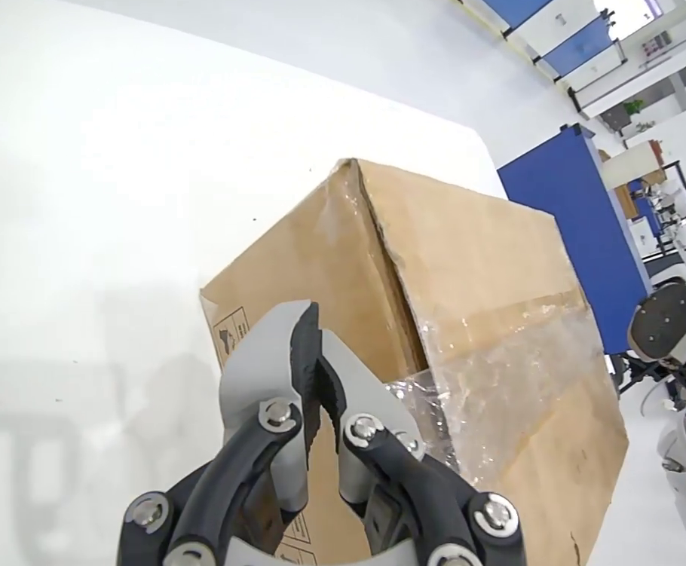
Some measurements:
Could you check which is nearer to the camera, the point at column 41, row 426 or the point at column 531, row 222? the point at column 41, row 426
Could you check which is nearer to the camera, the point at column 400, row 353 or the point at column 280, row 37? the point at column 400, row 353
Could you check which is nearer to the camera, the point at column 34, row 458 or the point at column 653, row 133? the point at column 34, row 458
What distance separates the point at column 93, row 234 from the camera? 22.4 cm
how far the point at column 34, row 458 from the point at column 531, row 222 37.9 cm
